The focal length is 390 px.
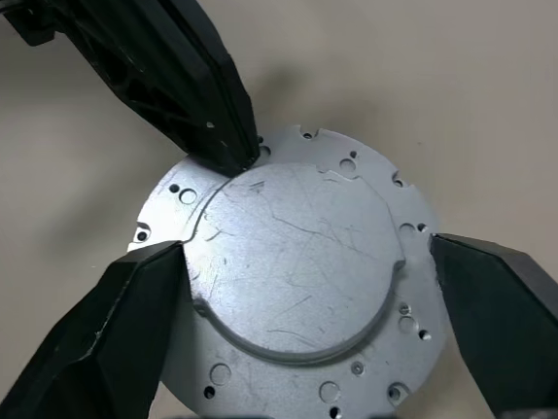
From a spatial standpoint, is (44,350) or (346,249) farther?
(346,249)

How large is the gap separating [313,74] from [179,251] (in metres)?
0.10

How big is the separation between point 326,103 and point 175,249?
0.09 metres

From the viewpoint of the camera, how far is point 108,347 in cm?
6.0

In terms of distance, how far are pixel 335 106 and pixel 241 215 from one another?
78 millimetres

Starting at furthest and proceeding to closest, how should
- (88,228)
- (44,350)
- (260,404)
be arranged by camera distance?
(88,228), (260,404), (44,350)

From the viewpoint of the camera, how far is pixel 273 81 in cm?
15.5

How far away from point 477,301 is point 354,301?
0.03 m

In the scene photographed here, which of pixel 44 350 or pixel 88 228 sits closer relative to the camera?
pixel 44 350

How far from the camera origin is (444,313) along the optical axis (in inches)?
3.78

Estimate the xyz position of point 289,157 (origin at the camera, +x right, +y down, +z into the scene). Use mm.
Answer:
(3, -15, 110)

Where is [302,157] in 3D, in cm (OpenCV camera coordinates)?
(0.7, -1.5, 11.0)

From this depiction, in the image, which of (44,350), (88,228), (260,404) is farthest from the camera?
(88,228)

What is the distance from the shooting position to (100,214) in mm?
130

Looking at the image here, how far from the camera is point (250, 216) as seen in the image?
0.329 ft

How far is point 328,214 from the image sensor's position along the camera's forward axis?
101mm

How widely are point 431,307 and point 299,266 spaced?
0.03m

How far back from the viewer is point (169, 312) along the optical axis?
0.09m

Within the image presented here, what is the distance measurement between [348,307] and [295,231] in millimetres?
23

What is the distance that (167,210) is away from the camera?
0.337 feet

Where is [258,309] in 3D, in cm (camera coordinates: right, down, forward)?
(-0.5, 2.3, 9.0)

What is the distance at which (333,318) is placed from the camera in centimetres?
9.0

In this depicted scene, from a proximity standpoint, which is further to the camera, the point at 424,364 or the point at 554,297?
the point at 424,364
